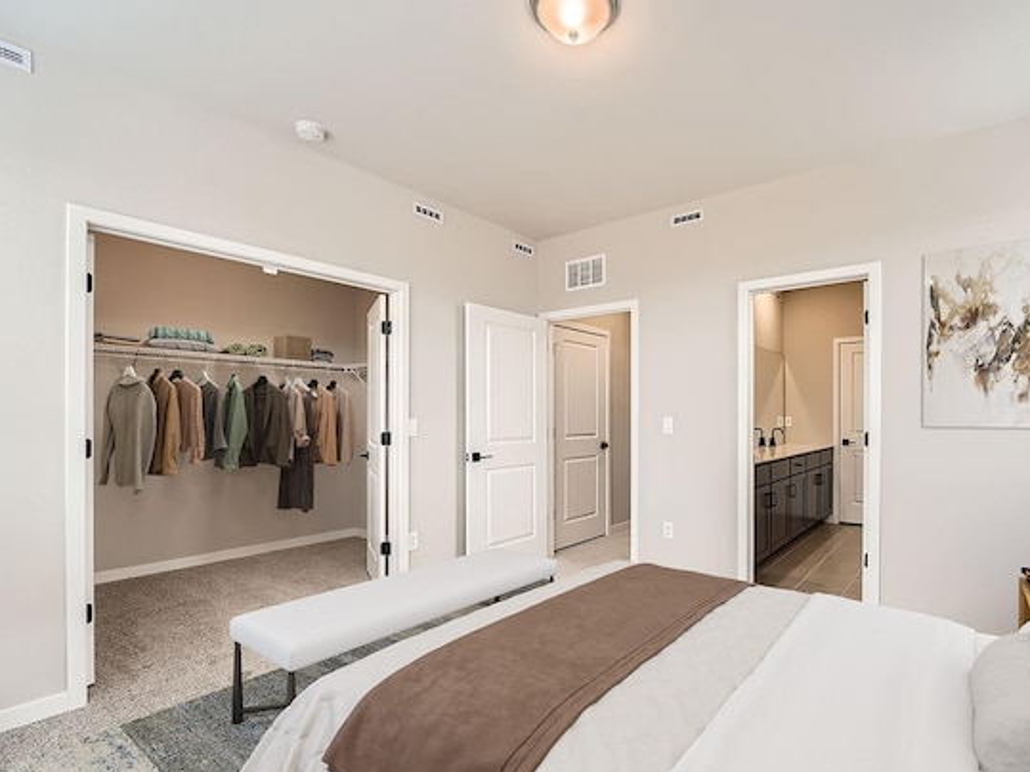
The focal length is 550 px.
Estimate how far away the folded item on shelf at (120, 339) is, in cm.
403.5
